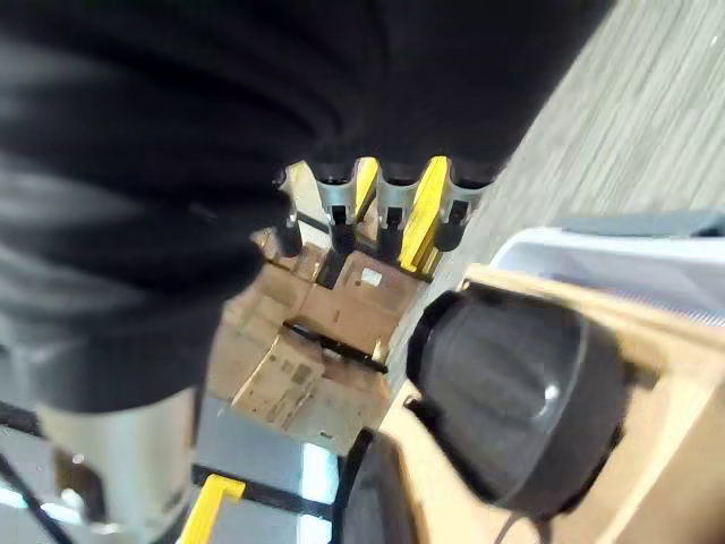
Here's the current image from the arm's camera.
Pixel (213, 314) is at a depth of 8cm.
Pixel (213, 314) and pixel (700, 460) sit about 24cm from each other.
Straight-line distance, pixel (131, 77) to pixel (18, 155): 2cm.
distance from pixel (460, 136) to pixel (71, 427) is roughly 12cm
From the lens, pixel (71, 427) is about 8cm away.
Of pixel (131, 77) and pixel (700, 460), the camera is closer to pixel (131, 77).
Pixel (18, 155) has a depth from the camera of 6cm.
